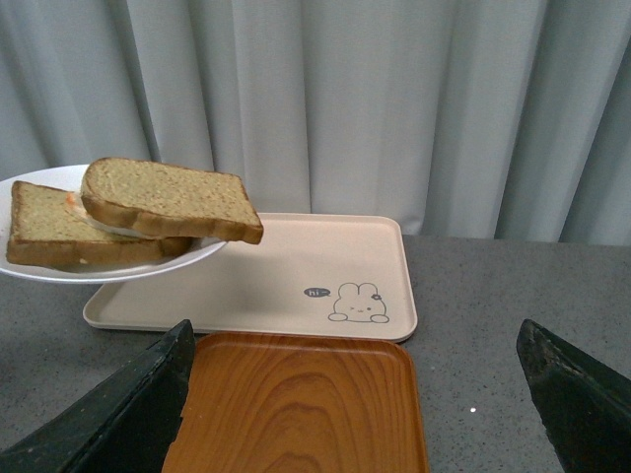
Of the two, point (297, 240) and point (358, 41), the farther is point (297, 240).
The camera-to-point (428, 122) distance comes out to 52.8 cm.
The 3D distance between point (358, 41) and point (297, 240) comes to 27.5 cm.
